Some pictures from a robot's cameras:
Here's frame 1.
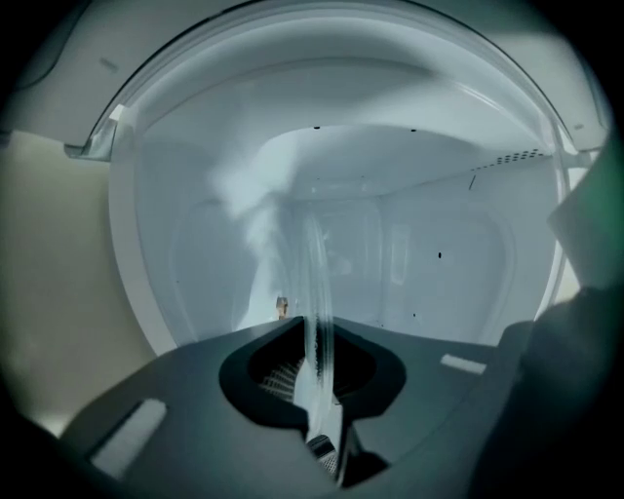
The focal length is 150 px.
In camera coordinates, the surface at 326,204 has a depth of 10.4 inches.
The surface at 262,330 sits 3.2 inches from the camera.
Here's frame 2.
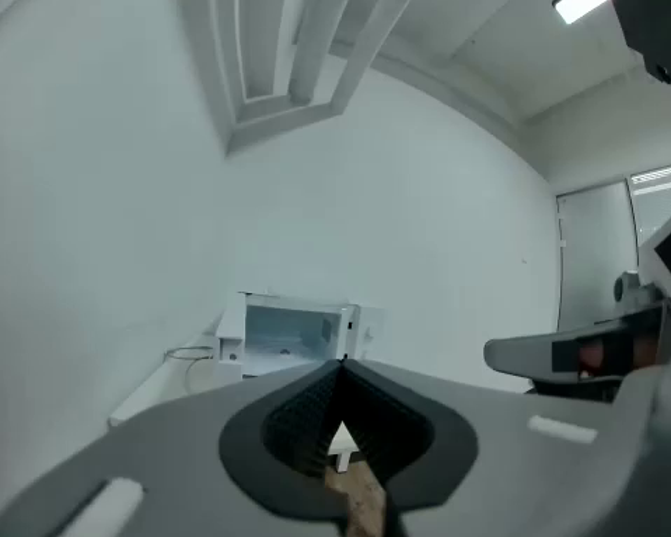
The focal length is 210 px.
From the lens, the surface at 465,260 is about 46.8 inches away.
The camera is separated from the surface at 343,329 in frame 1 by 3.2 inches.
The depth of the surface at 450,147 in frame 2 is 48.0 inches.
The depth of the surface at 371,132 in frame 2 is 41.4 inches.
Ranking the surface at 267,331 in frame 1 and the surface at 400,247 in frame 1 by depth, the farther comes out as the surface at 400,247 in frame 1.
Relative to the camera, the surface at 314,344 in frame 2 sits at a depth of 31.2 inches.
